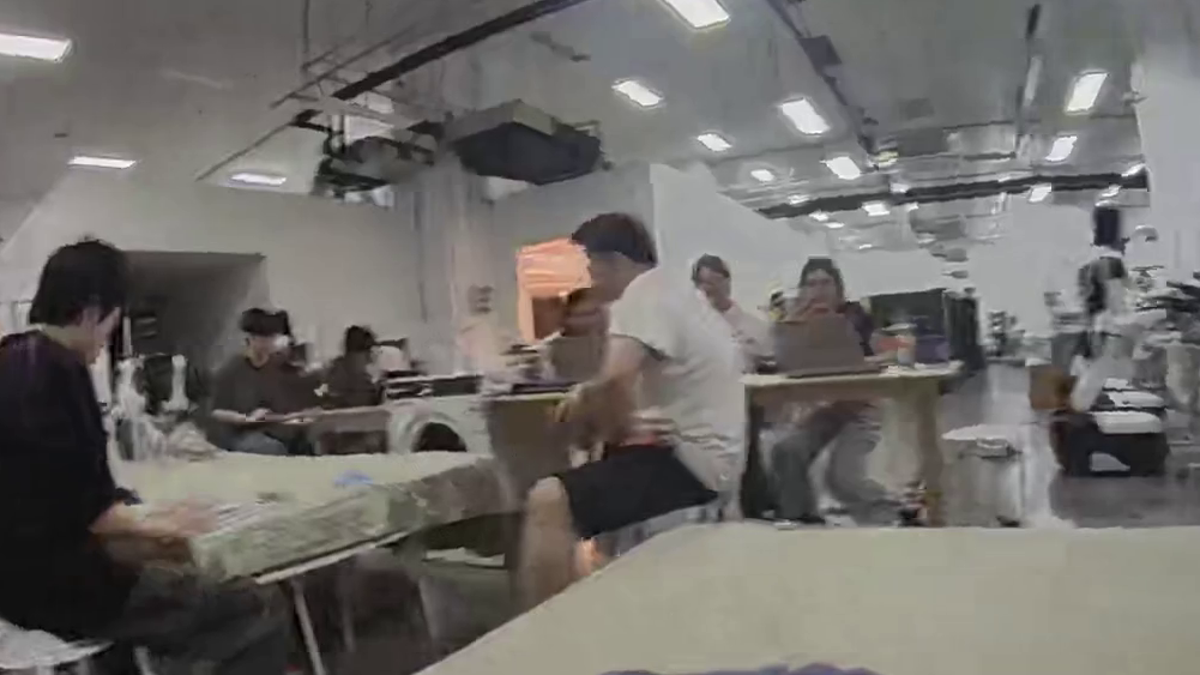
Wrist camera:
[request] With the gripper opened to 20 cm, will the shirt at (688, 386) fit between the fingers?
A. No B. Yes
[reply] A. No
